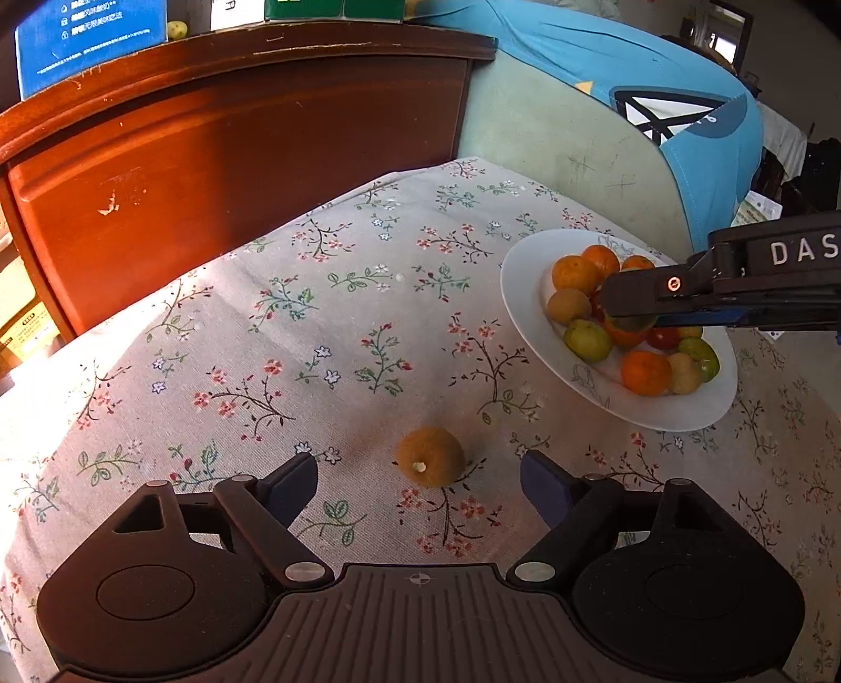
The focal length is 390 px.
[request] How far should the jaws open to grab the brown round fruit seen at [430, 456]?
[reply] 2.9 cm
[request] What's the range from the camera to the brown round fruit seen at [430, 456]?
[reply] 16.4 cm
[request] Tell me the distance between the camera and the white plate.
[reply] 27.6 cm
